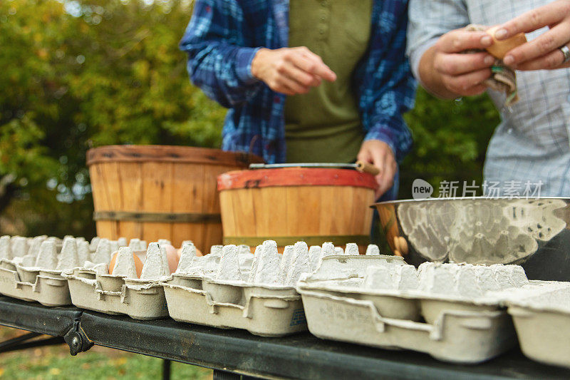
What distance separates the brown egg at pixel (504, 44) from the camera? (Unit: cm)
99.7 cm
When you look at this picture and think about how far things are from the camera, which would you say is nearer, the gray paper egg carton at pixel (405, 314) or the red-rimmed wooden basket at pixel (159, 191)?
the gray paper egg carton
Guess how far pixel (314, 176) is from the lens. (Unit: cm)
103.4 cm
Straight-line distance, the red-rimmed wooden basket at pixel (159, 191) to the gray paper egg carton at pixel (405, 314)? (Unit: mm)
672 mm
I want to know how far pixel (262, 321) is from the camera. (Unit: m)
0.746 m
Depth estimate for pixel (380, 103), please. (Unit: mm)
1342 mm
